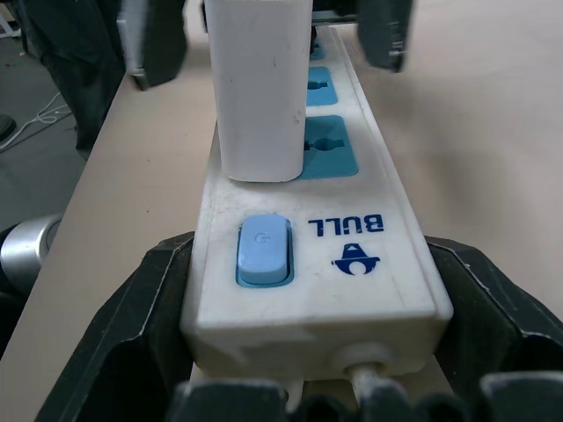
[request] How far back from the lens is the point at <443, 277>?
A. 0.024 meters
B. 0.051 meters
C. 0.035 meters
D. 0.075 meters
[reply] D
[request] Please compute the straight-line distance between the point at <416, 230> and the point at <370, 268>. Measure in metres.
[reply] 0.016 meters
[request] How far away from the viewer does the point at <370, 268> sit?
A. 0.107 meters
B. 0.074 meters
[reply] B
